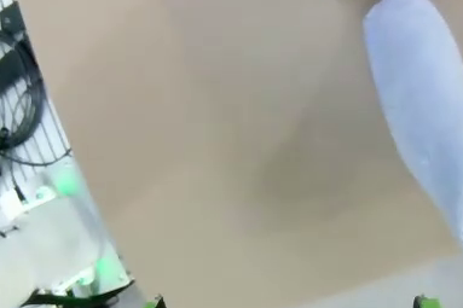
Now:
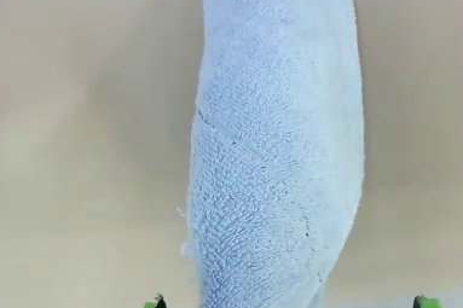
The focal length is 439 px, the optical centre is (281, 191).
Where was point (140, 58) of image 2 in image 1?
[331, 99]
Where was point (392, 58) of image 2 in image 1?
out of view
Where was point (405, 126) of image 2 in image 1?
out of view
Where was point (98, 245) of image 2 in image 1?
[310, 237]
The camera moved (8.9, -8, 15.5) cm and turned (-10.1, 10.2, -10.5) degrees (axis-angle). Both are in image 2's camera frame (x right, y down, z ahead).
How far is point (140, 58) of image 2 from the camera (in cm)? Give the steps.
In image 1: (331, 99)
Lens distortion: too large to triangulate
Depth by eye ≈ 26.6 cm
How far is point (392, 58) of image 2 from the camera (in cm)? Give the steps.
In image 1: out of view, so can't triangulate
Depth by eye ≈ 25.2 cm
